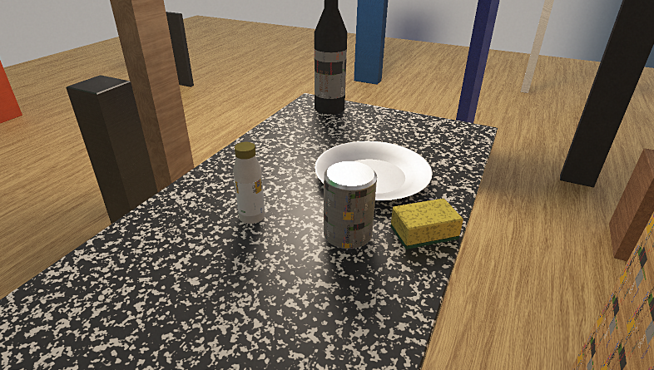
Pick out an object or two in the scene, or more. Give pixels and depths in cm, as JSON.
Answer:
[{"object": "can", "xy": [349, 204], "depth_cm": 57.1}, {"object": "bottle", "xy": [330, 56], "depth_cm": 95.7}, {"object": "plate", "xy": [388, 164], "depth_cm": 82.2}]

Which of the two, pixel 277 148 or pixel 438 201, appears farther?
pixel 277 148

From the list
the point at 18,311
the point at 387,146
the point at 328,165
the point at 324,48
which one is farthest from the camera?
the point at 324,48

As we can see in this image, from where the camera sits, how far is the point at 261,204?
0.661m

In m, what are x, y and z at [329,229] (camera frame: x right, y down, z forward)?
(0.004, 0.064, 0.610)

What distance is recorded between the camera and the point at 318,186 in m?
0.759

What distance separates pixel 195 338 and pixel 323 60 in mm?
683

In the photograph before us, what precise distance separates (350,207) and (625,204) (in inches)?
75.32

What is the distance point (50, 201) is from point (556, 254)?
2547 mm

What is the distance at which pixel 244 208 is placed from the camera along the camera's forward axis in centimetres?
65.1

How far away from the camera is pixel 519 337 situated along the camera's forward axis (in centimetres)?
155.1

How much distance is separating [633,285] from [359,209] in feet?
2.445

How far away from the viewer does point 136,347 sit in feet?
1.555

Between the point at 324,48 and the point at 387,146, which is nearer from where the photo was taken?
the point at 387,146

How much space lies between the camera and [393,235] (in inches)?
25.43

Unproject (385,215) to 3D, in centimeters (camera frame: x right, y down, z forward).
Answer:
(9.5, 5.0, 68.8)

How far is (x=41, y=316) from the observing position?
0.509m

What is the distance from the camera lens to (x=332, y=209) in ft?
1.927
